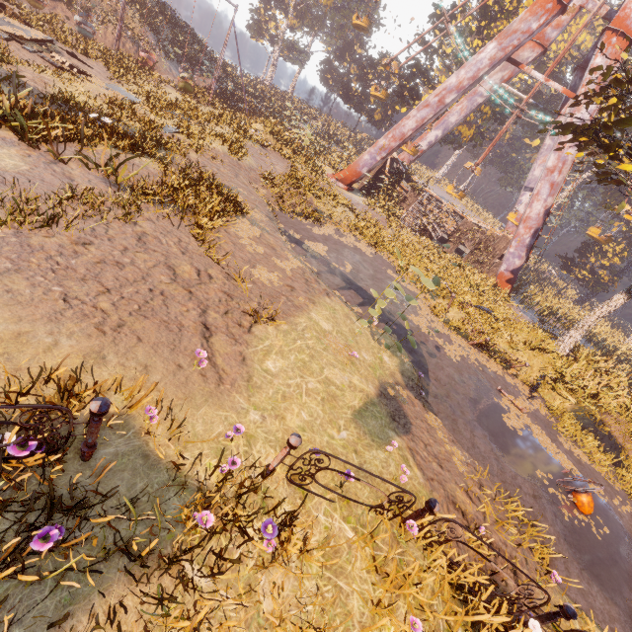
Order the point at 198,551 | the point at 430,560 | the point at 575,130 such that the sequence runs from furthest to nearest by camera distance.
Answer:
the point at 575,130, the point at 430,560, the point at 198,551

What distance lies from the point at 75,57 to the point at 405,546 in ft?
72.9

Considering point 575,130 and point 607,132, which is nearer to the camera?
point 607,132

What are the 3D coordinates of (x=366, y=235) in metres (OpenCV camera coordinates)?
(2.97, -4.70, 18.45)

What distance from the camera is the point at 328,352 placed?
22.9ft

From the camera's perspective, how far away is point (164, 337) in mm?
4953

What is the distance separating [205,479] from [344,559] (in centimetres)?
183

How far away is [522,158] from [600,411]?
82.5 meters

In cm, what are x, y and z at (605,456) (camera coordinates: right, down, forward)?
(1100, 534, 1199)

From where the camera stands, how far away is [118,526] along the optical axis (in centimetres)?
303

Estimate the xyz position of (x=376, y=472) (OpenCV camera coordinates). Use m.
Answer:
(0.95, 2.45, 4.95)

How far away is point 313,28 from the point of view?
167ft

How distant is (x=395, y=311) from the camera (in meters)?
12.3

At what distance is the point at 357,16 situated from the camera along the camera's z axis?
2583 cm

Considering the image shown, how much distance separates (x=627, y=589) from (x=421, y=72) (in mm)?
37990

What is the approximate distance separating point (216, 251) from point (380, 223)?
57.6ft

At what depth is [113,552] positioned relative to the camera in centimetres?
264

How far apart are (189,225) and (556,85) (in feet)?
85.2

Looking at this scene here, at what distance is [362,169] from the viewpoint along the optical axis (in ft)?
82.1

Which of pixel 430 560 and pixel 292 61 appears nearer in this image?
pixel 430 560

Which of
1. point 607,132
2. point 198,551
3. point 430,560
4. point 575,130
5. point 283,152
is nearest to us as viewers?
point 198,551

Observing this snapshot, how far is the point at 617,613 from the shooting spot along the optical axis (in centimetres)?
620

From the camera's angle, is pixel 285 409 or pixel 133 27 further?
pixel 133 27
